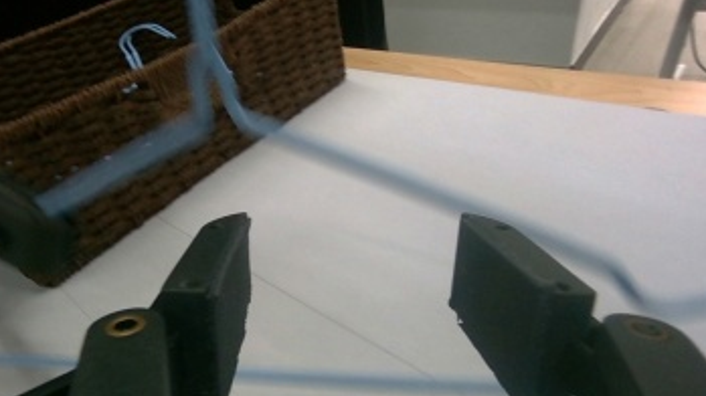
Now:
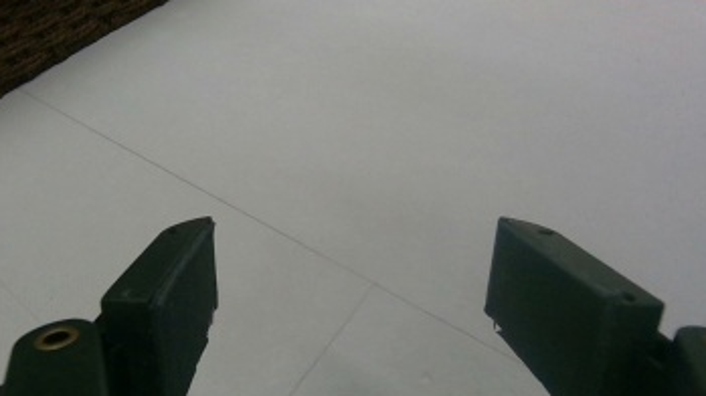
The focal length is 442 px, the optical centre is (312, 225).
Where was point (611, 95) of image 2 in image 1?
[688, 224]
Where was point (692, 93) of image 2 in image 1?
out of view
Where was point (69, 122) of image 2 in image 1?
hidden
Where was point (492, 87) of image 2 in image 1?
[570, 216]
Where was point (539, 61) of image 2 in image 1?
[612, 189]
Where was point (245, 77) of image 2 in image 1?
[345, 206]
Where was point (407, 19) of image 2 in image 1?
[483, 148]
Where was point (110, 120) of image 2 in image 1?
hidden
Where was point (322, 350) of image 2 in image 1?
out of view
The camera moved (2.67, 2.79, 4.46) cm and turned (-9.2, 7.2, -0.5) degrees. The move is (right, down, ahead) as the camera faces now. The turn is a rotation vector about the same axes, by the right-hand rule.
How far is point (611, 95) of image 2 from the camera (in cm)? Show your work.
Same point in image 1: (688, 224)
Lens distortion: small
With the camera's turn undone = (688, 224) rotated by (9.2, -7.2, 0.5) degrees = (605, 158)
Disparity in y = 158 − 95 = 63 px
Pixels from centre = 158 − 225 = -67 px
Depth = (focal length × move down − pixels from centre × move ahead) / disparity = (442 × 2.79 − (-67) × 4.46) / 63 = (1233.18 − (-298.82)) / 63 = 1532 / 63 = 24.3 cm
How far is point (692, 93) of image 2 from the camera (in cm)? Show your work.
Same point in image 1: out of view, so can't triangulate
Estimated depth ≈ 22.9 cm
